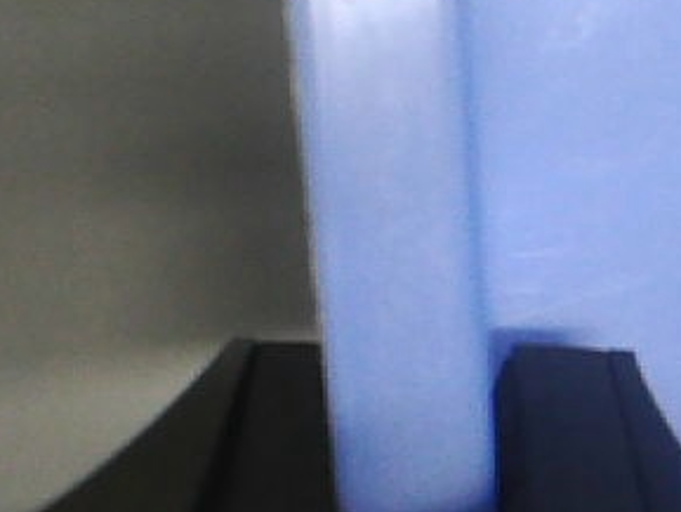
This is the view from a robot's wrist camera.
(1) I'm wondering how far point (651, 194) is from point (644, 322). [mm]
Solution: roughly 15 millimetres
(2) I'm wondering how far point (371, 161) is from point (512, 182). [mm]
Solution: roughly 50 millimetres
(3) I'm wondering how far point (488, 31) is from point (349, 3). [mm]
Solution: roughly 48 millimetres
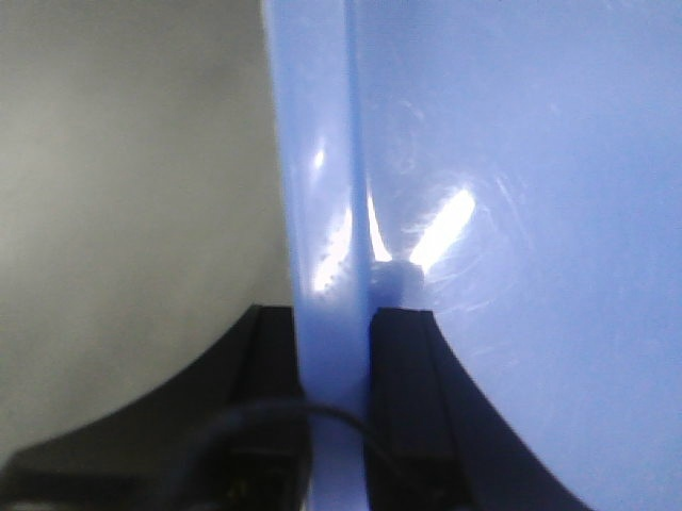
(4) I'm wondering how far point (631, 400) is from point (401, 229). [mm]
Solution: roughly 95 millimetres
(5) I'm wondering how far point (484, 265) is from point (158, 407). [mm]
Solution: roughly 112 millimetres
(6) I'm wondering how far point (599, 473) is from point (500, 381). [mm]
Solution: roughly 47 millimetres
